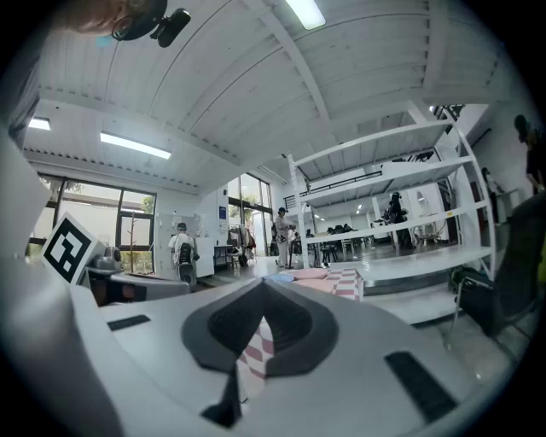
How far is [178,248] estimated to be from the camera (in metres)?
2.184

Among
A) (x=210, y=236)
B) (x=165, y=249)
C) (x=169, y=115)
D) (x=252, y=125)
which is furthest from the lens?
(x=210, y=236)

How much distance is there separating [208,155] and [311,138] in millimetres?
2044

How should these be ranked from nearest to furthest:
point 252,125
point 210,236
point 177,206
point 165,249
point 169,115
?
point 169,115, point 252,125, point 165,249, point 177,206, point 210,236

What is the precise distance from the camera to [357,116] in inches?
54.23

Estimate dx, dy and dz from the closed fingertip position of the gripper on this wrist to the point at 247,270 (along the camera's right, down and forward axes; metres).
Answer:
(-0.497, 1.434, 3.374)

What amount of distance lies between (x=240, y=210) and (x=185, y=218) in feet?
8.992

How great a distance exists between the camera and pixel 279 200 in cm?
772.4

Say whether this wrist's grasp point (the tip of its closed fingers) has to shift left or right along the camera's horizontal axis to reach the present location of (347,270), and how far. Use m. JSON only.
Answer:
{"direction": "right", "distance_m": 0.604}

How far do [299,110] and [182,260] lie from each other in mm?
3321

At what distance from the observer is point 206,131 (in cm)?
178.1

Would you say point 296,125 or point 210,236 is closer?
point 296,125

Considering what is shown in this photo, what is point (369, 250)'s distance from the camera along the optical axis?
3.758 metres

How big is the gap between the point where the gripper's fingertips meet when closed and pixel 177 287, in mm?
135

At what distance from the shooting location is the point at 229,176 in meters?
3.018

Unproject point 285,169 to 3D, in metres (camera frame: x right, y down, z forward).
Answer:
(1.122, -2.803, 7.024)

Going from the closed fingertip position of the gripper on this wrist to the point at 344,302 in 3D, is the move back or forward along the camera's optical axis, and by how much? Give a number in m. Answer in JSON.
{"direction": "back", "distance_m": 0.048}

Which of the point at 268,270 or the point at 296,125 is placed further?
the point at 268,270

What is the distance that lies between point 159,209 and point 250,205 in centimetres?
391.1

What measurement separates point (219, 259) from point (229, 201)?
2.309m

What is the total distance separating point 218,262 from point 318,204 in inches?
134.99

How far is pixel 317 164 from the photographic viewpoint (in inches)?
54.98

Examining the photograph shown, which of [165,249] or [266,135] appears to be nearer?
[266,135]

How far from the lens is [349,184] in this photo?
1015 mm

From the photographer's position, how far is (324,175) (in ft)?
5.555

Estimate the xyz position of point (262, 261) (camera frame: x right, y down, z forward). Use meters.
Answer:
(-0.130, 1.684, 4.881)

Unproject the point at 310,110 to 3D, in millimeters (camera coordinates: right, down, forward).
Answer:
(689, -1675, 1593)
